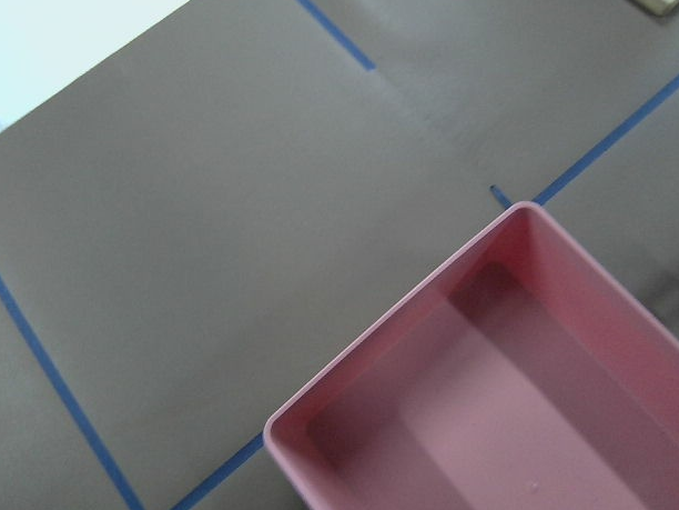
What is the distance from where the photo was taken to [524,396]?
16.25 inches

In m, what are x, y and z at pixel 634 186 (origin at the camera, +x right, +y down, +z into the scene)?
(0.266, -0.062, 0.462)

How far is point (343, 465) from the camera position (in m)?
0.41

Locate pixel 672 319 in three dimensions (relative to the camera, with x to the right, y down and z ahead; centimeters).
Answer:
(27.9, 5.4, 42.7)

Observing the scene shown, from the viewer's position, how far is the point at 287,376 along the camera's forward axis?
434mm

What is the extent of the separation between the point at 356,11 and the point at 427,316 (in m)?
0.32

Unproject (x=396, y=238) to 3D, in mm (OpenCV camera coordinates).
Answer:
(51, -15, 462)

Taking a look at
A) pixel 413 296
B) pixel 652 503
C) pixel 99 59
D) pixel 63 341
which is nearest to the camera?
pixel 413 296

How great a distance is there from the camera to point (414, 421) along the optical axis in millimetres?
412

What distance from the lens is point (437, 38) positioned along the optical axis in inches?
20.42

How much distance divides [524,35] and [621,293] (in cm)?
30.2

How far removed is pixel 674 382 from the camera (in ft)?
1.15

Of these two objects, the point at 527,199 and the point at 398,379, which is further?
the point at 527,199

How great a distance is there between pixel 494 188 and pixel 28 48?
1.668 ft

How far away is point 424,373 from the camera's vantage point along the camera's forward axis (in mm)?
423

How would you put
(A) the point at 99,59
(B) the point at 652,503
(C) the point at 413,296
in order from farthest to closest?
1. (A) the point at 99,59
2. (B) the point at 652,503
3. (C) the point at 413,296

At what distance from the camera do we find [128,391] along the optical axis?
1.439 ft

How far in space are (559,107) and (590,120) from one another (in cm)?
3.1

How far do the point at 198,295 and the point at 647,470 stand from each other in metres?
0.39

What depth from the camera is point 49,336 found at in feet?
1.50

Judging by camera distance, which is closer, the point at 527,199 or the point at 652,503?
the point at 652,503

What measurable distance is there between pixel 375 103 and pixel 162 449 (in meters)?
0.36

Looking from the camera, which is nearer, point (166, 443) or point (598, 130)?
point (166, 443)
